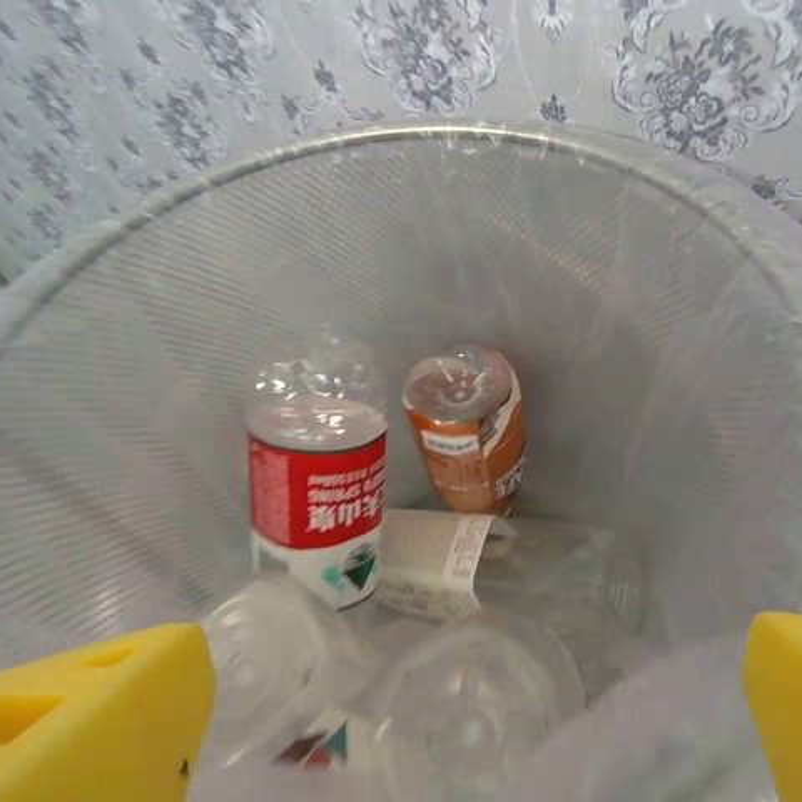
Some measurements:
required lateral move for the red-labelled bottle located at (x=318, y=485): left
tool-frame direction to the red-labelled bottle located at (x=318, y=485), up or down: down
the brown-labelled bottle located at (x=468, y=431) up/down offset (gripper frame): 7.7 cm down
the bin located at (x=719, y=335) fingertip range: 16.4 cm
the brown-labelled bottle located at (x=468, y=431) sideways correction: 0.1 cm left
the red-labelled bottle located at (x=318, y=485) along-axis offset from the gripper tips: 17.7 cm
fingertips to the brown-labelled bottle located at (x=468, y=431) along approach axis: 21.2 cm
